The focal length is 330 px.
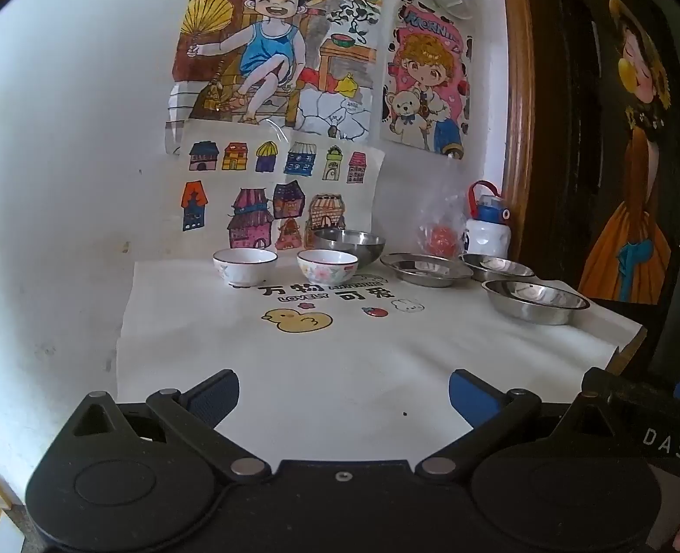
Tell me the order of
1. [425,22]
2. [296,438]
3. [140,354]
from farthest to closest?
[425,22], [140,354], [296,438]

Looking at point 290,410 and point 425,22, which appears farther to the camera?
point 425,22

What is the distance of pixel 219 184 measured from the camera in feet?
1.626

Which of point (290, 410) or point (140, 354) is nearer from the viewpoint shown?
point (290, 410)

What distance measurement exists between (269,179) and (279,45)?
252mm

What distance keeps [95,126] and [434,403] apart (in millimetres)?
581

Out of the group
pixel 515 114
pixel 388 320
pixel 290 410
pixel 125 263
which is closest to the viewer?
pixel 290 410

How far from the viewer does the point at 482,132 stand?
2.412ft

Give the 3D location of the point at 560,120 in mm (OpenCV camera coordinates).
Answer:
(598, -438, 666)

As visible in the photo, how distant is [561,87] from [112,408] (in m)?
1.056

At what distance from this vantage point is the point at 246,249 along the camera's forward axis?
468 millimetres

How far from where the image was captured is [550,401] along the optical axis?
0.713ft

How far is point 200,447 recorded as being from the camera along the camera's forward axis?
0.062 metres

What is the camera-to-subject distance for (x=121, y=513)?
0.035 meters

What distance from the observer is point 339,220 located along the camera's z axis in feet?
2.036

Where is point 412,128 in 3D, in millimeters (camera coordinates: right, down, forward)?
(153, -318, 638)

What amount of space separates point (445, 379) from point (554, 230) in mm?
760

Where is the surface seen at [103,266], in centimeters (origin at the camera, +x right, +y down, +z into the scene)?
(-38.9, -2.2, 43.3)

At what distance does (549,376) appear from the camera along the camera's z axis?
25.3cm

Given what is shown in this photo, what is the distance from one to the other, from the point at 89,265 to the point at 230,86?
373 mm

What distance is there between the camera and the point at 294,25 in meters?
0.455

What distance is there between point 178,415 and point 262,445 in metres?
0.110

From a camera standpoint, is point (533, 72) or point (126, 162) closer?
point (126, 162)
